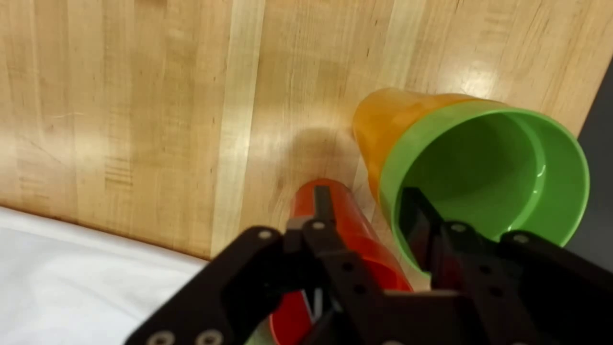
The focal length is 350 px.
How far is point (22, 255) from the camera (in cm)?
35.1
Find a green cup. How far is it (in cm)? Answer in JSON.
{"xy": [488, 156], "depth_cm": 22.0}
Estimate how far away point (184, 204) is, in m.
0.35
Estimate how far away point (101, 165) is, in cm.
33.1
